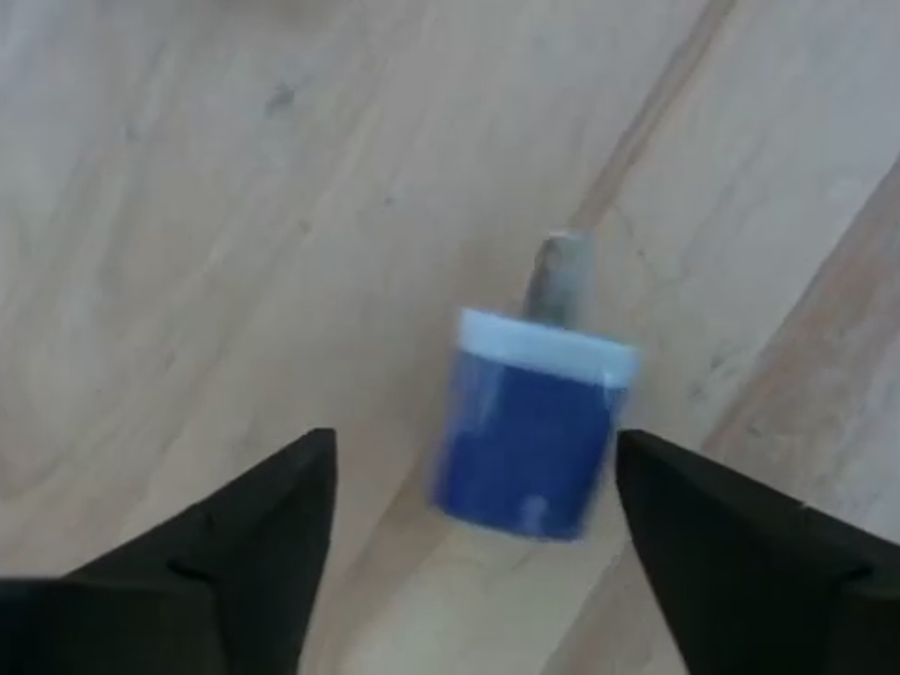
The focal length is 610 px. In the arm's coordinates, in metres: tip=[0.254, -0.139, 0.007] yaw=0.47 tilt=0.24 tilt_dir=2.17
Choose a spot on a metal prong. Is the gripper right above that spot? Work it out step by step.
Metal prong: pixel (557, 285)
Spot straight below the gripper: (475, 449)
Offset right in the picture ≈ 0.016 m
Offset up in the picture ≈ 0.029 m
Picture right, in the arm's axes = (cos(yaw), sin(yaw)) = (cos(0.47), sin(0.47)) = (0.892, 0.453)
Picture up, in the arm's axes = (-sin(yaw), cos(yaw)) = (-0.453, 0.892)
Move = offset right * picture right + offset up * picture up = 0.016 * (0.892, 0.453) + 0.029 * (-0.453, 0.892) = (0.001, 0.033) m
Target = tip + move = (0.254, -0.139) + (0.001, 0.033) = (0.255, -0.106) m
Distance to move = sqrt(0.001^2 + 0.033^2) = 0.033 m
Lined up (within 0.02 m)? 0.033 >= 0.02, so no
